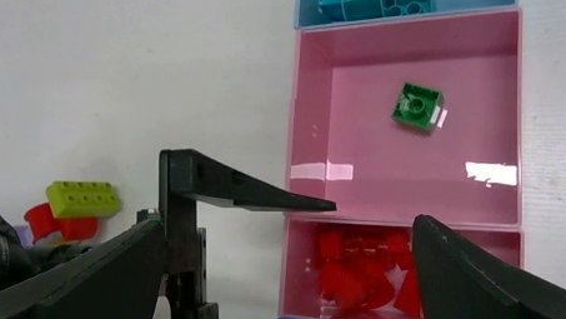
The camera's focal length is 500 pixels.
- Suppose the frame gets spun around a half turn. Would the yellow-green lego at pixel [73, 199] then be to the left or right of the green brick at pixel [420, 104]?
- right
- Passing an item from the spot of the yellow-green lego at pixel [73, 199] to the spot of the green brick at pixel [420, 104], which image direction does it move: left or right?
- right
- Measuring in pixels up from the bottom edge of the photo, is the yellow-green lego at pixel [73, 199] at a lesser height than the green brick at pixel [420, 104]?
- yes
